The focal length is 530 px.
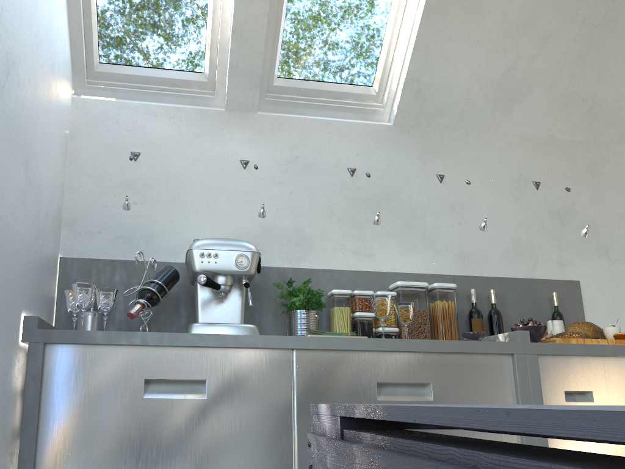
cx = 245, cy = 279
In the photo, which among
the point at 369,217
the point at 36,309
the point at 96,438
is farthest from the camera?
the point at 369,217

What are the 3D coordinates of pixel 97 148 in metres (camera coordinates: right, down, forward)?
(-0.77, -0.69, 2.79)

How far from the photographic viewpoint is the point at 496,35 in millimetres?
2865

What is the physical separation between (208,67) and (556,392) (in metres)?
2.35

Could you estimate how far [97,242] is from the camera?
2685 mm

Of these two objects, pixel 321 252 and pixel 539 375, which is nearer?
pixel 539 375

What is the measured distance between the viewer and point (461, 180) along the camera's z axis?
10.1ft

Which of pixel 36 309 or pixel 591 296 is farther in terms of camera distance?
pixel 591 296

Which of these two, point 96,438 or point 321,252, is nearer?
point 96,438

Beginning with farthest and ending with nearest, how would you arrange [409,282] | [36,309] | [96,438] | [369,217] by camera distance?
1. [369,217]
2. [409,282]
3. [36,309]
4. [96,438]

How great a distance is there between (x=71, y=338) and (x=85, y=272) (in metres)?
0.68

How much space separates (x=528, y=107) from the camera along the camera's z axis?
3110 mm

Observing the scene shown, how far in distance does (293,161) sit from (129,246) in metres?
1.01

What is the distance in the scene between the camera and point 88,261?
265cm

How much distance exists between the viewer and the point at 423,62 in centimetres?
291

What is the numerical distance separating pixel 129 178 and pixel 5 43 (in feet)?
3.62

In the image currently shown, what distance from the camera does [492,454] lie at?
33cm

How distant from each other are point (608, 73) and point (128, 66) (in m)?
2.71

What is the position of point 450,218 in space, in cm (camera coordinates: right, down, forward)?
(116, -35, 301)

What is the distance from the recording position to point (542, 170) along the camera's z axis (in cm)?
318

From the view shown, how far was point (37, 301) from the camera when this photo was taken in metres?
2.23

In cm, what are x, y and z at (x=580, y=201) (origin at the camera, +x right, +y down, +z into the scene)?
(198, -47, 317)

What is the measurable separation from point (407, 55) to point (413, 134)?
43 cm
